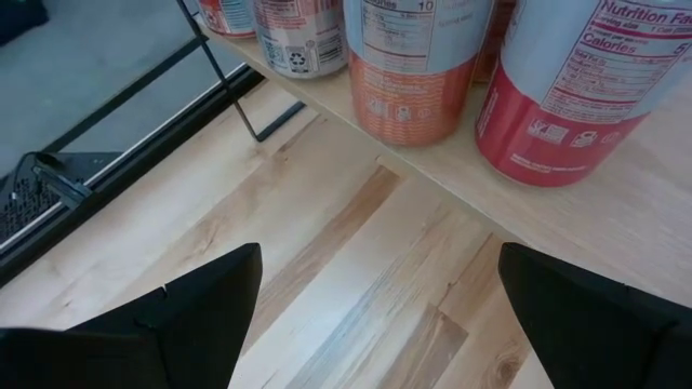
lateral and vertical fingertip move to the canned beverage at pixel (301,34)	37 mm to the left, 75 mm up
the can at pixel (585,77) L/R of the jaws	right
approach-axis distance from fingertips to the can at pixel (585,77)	20 mm
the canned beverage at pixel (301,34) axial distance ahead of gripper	115 mm
